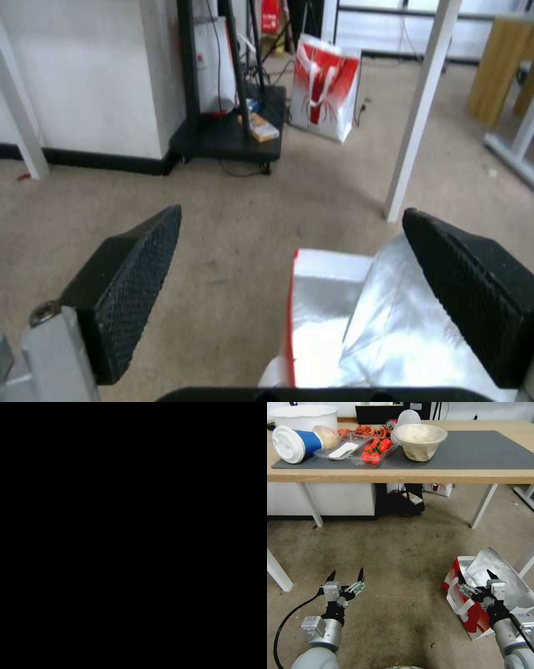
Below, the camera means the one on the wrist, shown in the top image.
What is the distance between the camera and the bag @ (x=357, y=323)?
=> 35 centimetres from the camera.
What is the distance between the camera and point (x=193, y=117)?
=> 101 centimetres from the camera.
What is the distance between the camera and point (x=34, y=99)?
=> 90 centimetres from the camera.
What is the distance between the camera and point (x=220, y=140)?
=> 103 centimetres from the camera.
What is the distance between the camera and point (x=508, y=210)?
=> 94 centimetres from the camera.
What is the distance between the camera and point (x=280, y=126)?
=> 115 centimetres from the camera.
